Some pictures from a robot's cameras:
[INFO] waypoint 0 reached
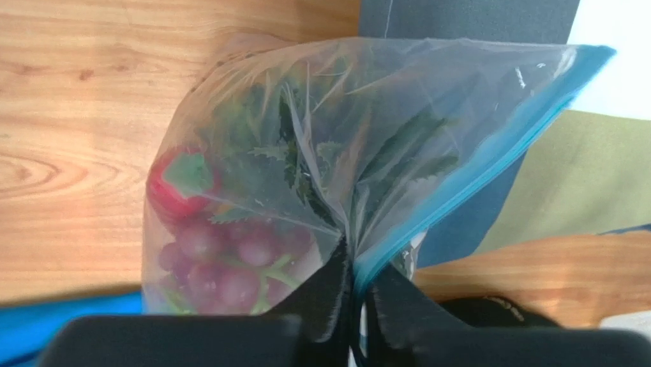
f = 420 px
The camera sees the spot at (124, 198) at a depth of 0.304 meters.
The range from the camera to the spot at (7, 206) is 0.292 meters.
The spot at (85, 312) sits 0.309 meters from the camera.
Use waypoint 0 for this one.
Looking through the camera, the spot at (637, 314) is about 0.442 meters away.
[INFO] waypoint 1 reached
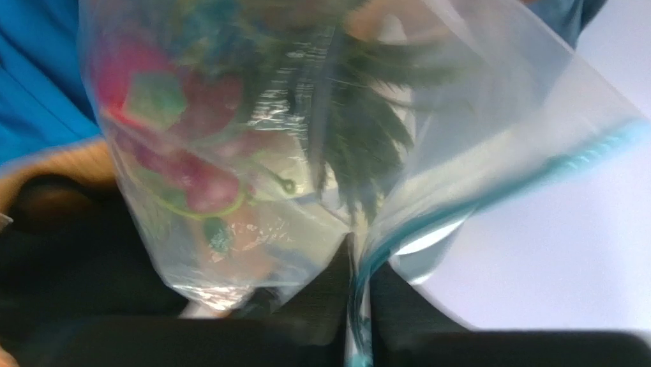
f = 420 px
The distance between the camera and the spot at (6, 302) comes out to 0.302 meters.
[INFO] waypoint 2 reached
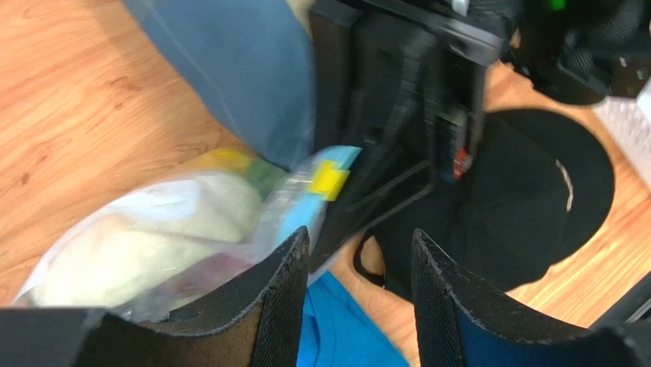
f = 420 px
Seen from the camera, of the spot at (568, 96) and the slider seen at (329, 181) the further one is the spot at (568, 96).
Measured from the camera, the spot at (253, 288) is 0.095 meters away.
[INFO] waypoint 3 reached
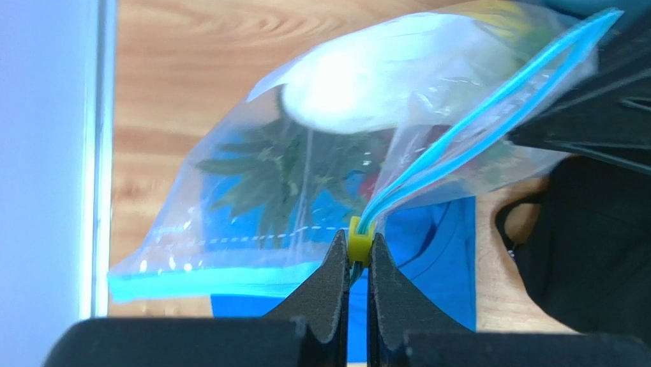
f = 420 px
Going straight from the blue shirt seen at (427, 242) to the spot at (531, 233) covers 0.086 meters.
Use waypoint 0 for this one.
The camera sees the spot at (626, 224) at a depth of 0.248 meters.
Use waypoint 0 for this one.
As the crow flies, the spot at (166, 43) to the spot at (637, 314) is 0.547 meters.
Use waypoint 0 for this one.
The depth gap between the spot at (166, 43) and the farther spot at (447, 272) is 0.095 meters.
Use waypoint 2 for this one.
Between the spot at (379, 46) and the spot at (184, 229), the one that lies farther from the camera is the spot at (184, 229).
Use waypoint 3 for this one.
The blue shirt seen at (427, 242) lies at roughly 0.355 meters from the camera.
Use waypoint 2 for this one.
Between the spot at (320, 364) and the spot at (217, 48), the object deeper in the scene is the spot at (320, 364).
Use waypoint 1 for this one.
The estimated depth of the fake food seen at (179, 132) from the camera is 0.230 meters.
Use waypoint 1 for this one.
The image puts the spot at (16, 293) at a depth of 0.301 meters.
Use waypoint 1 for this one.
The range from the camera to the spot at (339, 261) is 0.113 meters.
